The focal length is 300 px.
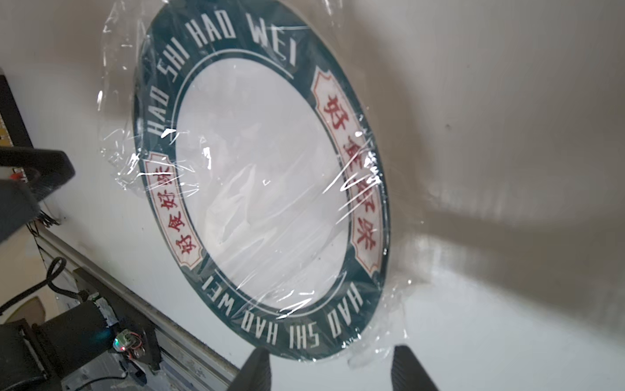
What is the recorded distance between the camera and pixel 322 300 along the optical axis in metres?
0.156

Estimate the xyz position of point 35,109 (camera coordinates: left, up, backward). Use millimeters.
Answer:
(297, 86, -330)

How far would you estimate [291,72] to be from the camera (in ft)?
0.409

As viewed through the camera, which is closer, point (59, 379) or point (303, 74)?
point (303, 74)

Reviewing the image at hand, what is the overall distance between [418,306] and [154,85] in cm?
18.3

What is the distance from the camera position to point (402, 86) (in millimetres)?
102

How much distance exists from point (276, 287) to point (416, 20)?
0.463ft

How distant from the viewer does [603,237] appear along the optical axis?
8.5cm

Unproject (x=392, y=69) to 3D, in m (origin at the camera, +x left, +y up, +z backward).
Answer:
(-0.028, 0.041, -0.102)

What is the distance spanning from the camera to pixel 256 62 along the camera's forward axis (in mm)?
134

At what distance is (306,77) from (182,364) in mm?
316

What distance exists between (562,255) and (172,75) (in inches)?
7.63

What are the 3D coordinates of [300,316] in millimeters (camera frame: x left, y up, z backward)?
(6, -65, -170)

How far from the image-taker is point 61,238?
1.534 feet

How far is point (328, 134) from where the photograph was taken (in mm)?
124

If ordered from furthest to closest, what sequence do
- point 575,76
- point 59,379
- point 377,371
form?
point 59,379
point 377,371
point 575,76

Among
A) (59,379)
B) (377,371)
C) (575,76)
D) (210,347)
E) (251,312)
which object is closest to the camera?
(575,76)

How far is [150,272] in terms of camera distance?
0.296 meters

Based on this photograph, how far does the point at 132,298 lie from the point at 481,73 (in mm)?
400

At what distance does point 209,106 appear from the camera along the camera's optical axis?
0.160m

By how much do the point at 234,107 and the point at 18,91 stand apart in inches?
14.34

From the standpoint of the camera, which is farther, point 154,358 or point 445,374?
point 154,358

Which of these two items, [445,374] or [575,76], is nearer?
[575,76]
